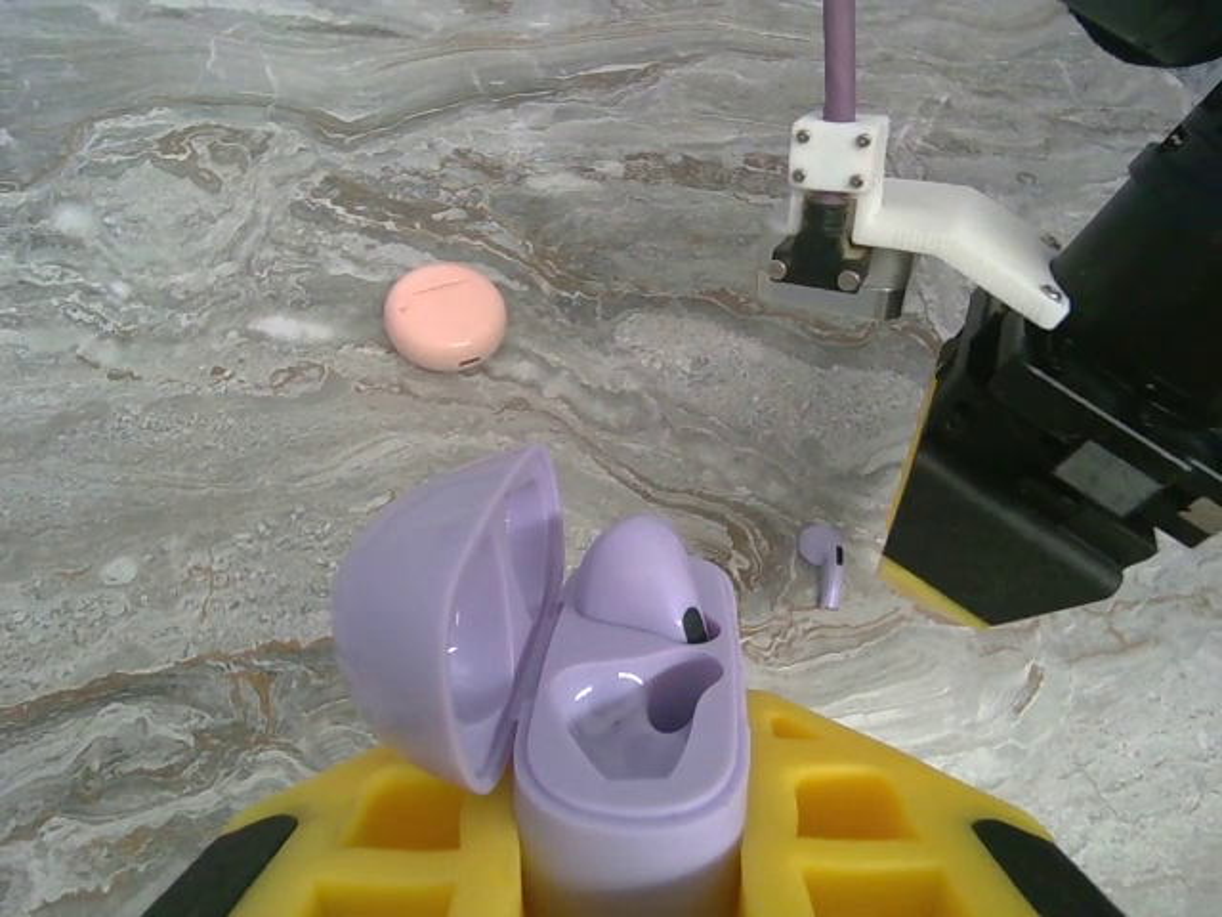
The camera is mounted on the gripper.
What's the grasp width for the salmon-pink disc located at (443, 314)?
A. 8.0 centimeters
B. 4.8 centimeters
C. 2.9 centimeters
B

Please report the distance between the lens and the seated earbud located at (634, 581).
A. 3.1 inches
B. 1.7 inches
A

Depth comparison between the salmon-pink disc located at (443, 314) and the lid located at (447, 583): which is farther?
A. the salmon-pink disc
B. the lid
A

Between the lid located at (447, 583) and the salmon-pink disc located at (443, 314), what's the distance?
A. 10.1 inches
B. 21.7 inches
A

